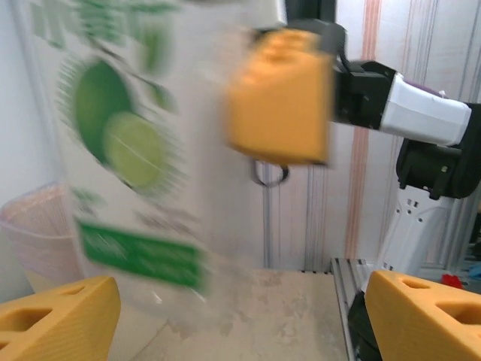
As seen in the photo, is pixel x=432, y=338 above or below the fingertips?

Pixel x=432, y=338 appears below the fingertips in the photo.

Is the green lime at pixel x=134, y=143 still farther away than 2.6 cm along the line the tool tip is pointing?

no

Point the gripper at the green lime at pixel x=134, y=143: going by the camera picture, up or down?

That's a move up.

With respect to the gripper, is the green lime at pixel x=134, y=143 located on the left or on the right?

Going by the photo, left.

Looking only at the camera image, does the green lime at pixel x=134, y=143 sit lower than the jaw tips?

No.

